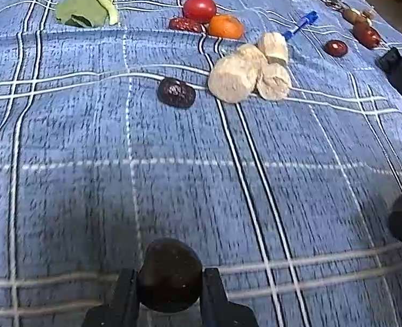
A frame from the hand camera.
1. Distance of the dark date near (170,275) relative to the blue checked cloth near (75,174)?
4.0 in
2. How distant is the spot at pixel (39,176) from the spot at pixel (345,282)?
7.7 in
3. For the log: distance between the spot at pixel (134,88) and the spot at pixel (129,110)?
0.9 in
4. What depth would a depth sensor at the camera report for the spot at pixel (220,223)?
7.4 in
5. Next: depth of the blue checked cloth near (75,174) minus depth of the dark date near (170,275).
2.9 in
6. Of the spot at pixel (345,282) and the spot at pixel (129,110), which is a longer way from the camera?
The spot at pixel (129,110)
